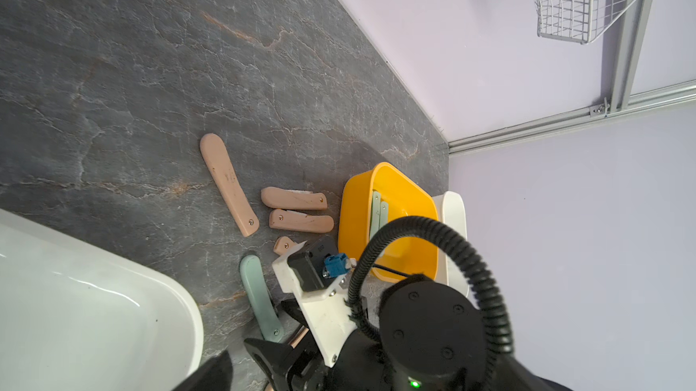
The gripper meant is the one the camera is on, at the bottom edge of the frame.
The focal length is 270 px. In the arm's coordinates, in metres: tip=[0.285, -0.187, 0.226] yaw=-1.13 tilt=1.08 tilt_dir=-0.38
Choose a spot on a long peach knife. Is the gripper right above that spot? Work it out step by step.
Long peach knife: at (211, 146)
Going straight down, the gripper lands at: (147, 316)
Gap right in the picture ≈ 0.031 m
Gap up in the picture ≈ 0.143 m
Picture right, in the arm's axes = (cos(yaw), sin(yaw)) = (cos(-1.13), sin(-1.13)) = (0.427, -0.904)
Picture up, in the arm's axes = (-sin(yaw), cos(yaw)) = (0.904, 0.427)
Move = gap right · picture right + gap up · picture up = 0.031 · (0.427, -0.904) + 0.143 · (0.904, 0.427) = (0.143, 0.033) m
Target = tip + move = (0.285, -0.187) + (0.143, 0.033) = (0.428, -0.154) m
Length of the move = √(0.143² + 0.033²) = 0.147 m
Lined up (within 0.02 m)? 0.147 ≥ 0.02, so no
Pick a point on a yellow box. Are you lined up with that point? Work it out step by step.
Yellow box: at (410, 199)
Going straight down, the gripper lands at: (147, 316)
Gap right in the picture ≈ 0.385 m
Gap up in the picture ≈ 0.159 m
Picture right, in the arm's axes = (cos(yaw), sin(yaw)) = (cos(-1.13), sin(-1.13)) = (0.427, -0.904)
Picture up, in the arm's axes = (-sin(yaw), cos(yaw)) = (0.904, 0.427)
Move = gap right · picture right + gap up · picture up = 0.385 · (0.427, -0.904) + 0.159 · (0.904, 0.427) = (0.308, -0.280) m
Target = tip + move = (0.285, -0.187) + (0.308, -0.280) = (0.593, -0.467) m
Length of the move = √(0.308² + (-0.280)²) = 0.416 m
Lined up (within 0.02 m)? 0.416 ≥ 0.02, so no
